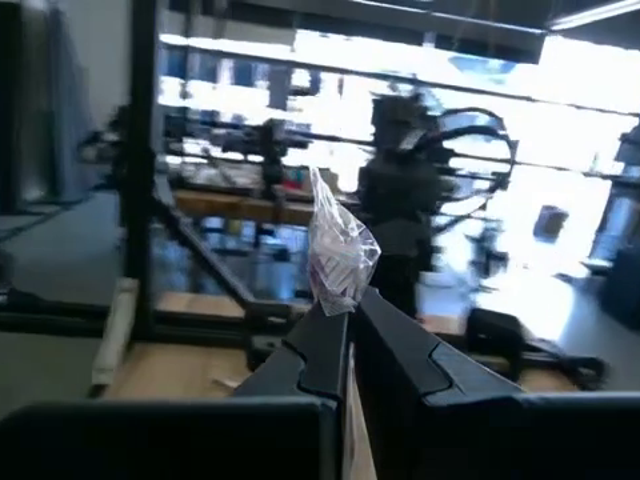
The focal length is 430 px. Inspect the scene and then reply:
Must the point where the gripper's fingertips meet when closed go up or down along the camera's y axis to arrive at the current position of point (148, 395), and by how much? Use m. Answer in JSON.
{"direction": "down", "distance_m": 0.185}

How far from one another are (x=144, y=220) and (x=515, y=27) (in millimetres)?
4457

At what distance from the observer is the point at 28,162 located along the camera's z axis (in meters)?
3.396

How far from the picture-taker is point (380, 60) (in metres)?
3.977

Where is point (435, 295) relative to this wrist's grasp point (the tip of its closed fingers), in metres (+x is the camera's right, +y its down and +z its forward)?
(0.833, 0.386, 3.085)

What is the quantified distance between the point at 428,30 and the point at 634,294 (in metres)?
2.786

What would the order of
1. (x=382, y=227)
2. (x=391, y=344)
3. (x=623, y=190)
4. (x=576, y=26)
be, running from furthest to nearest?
(x=576, y=26), (x=623, y=190), (x=382, y=227), (x=391, y=344)

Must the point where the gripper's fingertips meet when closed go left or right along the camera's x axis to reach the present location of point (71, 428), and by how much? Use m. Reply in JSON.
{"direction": "left", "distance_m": 0.030}

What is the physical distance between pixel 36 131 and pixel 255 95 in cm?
176.6

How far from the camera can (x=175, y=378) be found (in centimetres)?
60.8

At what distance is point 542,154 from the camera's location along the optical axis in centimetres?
414.4

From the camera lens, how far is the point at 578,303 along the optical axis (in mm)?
3426

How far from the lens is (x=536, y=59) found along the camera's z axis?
4116 millimetres

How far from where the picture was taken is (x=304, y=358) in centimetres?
7.0

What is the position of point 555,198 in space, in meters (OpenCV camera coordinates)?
(2.209, -0.395, 4.080)

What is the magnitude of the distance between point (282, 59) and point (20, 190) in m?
2.383

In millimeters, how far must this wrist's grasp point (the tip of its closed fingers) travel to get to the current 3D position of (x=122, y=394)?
554

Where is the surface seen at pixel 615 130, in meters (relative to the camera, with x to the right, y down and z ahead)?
(2.696, -1.004, 3.950)

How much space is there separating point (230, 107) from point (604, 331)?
330.4 cm

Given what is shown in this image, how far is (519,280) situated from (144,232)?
3726 millimetres

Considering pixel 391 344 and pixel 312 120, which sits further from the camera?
pixel 312 120

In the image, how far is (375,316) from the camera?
88 millimetres

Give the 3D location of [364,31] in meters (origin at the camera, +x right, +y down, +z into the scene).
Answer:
(0.410, -1.918, 3.972)

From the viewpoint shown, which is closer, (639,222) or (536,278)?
(639,222)

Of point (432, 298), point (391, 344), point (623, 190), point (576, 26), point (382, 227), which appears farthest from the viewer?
point (576, 26)

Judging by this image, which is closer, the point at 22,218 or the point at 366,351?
the point at 366,351

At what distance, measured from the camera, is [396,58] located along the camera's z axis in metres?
3.988
